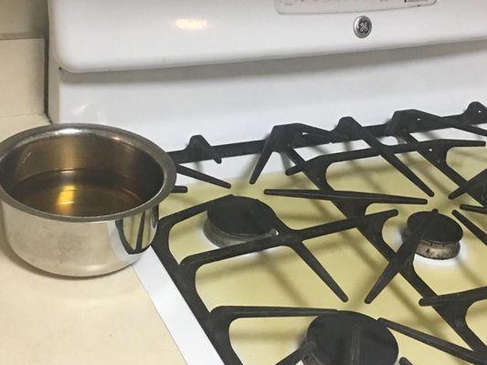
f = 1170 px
- does the camera sit more than 3.1 meters from the burner ring at (x=238, y=221)
Reply YES or NO.
= NO.
- What distance is point (x=280, y=137) from the camera at? Use m. Round it. Just the number.
= 1.5
- Please report the distance between the lens and point (x=174, y=99). Use m. Round it. Just the number.
= 1.4
- What is the depth value of point (x=272, y=241)? Use m. Round it. Just the number.
= 1.3
- Please report the distance between the lens and point (x=42, y=190). Use m. Round it. Just the number.
= 1.3
